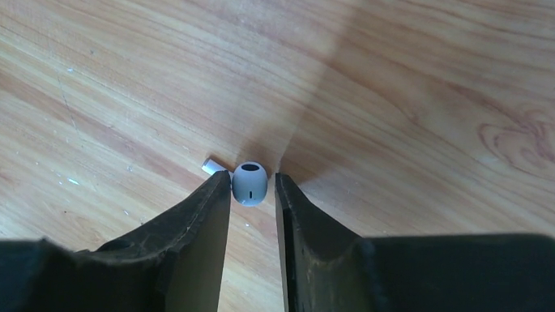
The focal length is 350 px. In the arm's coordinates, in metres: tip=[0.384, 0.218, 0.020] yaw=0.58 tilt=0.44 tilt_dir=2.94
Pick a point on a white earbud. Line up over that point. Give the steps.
White earbud: pixel (249, 176)
Where the gripper would land: (254, 179)
Offset right in the picture ≈ -0.001 m
Offset up in the picture ≈ 0.003 m
Picture right, in the arm's axes = (cos(yaw), sin(yaw)) = (cos(0.58), sin(0.58)) = (0.836, 0.548)
Picture up, in the arm's axes = (-sin(yaw), cos(yaw)) = (-0.548, 0.836)
Move = offset right × picture right + offset up × picture up = -0.001 × (0.836, 0.548) + 0.003 × (-0.548, 0.836) = (-0.002, 0.002) m
New position = tip + move = (0.384, 0.218) + (-0.002, 0.002) = (0.382, 0.220) m
Distance to move = √((-0.002)² + 0.002²) = 0.003 m
Already lined up (within 0.02 m)? 0.003 < 0.02, so yes
